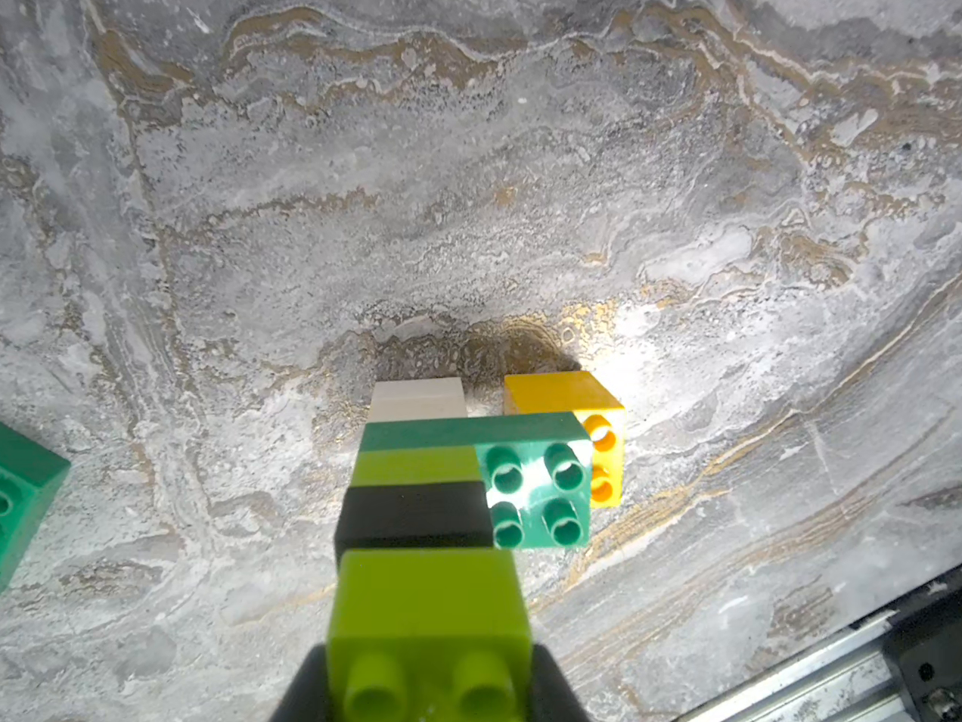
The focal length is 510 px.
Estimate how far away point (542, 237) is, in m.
0.176
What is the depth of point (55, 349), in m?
0.179
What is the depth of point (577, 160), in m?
0.169
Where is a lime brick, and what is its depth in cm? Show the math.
Pixel: (431, 623)
Edges: (329, 677), (529, 675)
Span in pixels = √((529 − 329)² + (677 − 675)²) = 200 px
Actual span ≈ 2.9 cm
Distance from the camera = focal length × actual span ÷ span in pixels = 510 × 2.9 ÷ 200 = 7.4 cm
